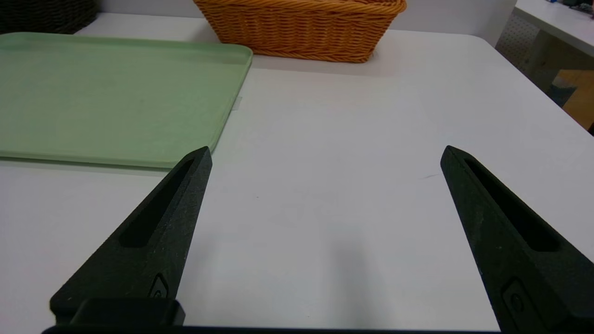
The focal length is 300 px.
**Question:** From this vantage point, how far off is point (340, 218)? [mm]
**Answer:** Somewhere near 230 mm.

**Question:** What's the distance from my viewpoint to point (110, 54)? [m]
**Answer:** Its depth is about 0.426 m.

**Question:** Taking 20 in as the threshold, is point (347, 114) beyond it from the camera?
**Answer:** no

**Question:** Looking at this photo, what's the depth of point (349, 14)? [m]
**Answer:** Maybe 0.373 m.

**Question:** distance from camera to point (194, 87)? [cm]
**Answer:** Point (194, 87) sits about 36.6 cm away.

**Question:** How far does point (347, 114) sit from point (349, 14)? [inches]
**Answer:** Looks like 5.3 in.

